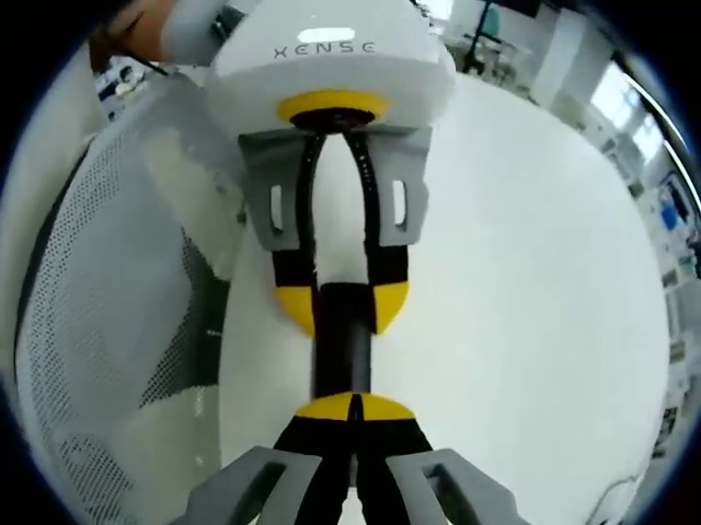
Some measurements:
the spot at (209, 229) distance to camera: 94 centimeters
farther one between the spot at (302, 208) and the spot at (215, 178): the spot at (215, 178)
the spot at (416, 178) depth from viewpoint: 10 centimeters
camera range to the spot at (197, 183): 83 centimeters
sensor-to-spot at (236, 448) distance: 13 centimeters
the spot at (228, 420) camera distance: 14 centimeters
